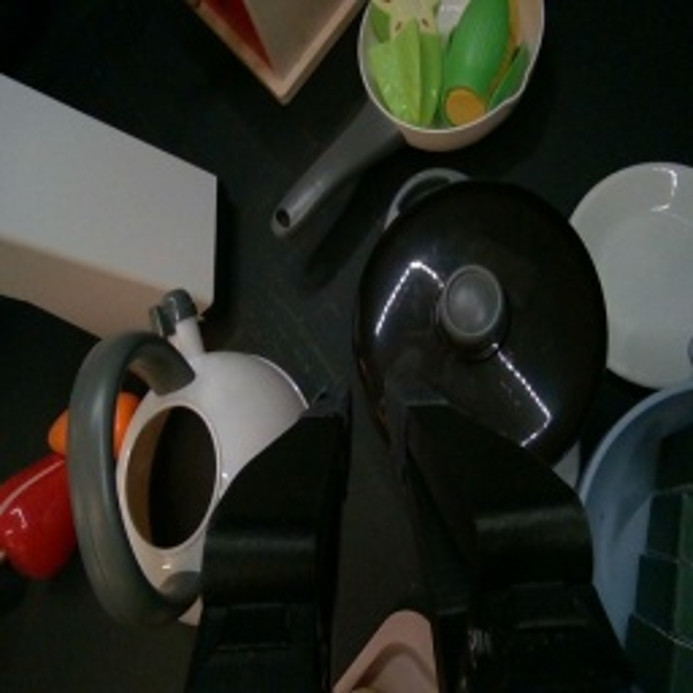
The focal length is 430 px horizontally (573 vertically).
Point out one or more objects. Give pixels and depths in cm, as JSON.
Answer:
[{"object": "dark pan lid", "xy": [483, 307], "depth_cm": 21.3}]

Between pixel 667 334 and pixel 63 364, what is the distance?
586 mm

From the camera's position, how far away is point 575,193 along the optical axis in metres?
0.334

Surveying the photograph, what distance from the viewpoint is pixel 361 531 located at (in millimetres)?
335

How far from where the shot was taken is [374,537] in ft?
1.090

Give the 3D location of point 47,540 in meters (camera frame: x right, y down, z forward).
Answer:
(-0.279, 0.135, 0.393)

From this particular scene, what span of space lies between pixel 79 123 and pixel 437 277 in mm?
322

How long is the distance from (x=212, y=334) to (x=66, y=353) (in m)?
0.218

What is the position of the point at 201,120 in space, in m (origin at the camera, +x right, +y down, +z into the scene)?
(-0.164, -0.194, 0.481)

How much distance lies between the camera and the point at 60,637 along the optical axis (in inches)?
16.15

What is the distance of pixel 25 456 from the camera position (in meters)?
0.476

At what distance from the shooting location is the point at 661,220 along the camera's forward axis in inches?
12.15

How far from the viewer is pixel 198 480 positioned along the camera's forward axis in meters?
0.296

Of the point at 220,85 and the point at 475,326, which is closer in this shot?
the point at 475,326

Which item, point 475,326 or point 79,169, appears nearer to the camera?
point 475,326

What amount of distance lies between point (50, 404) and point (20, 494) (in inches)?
4.38

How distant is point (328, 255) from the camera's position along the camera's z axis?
0.387m

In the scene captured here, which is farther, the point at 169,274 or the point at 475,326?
the point at 169,274
